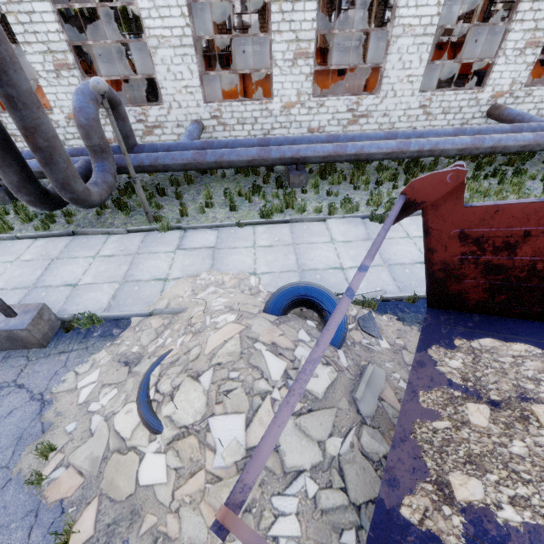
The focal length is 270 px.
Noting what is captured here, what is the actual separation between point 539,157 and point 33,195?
652 inches

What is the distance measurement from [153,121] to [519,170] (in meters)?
13.9

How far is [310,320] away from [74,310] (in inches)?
185

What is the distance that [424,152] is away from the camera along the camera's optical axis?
8688 millimetres

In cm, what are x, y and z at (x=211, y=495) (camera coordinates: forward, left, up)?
(287, 64, -235)

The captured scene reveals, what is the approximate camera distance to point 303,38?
33.0ft

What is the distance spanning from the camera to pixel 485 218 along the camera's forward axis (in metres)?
2.56

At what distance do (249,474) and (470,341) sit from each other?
284cm

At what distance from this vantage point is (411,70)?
35.8 feet

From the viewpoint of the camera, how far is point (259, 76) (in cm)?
1332

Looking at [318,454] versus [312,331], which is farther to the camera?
[312,331]

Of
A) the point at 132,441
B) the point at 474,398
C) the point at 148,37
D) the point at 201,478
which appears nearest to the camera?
the point at 474,398

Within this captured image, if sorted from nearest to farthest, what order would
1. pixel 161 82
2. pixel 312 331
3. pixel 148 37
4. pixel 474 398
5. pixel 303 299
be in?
pixel 474 398 → pixel 312 331 → pixel 303 299 → pixel 148 37 → pixel 161 82

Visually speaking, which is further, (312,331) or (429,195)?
(312,331)

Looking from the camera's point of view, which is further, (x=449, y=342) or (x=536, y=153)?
(x=536, y=153)

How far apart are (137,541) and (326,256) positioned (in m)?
5.62

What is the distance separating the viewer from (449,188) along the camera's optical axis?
2533mm

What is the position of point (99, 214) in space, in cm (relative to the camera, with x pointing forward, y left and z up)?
(833, 527, 176)

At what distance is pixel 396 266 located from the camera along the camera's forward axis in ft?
20.3

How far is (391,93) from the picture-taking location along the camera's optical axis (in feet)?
37.4

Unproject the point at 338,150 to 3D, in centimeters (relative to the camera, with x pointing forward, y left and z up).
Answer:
(853, -209, 383)

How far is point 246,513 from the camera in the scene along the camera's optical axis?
2.79 meters

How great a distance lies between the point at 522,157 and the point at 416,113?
14.5 feet
